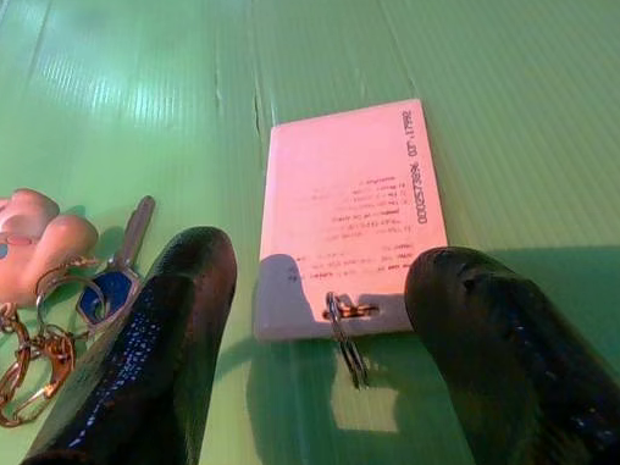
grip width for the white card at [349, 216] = 50 millimetres.
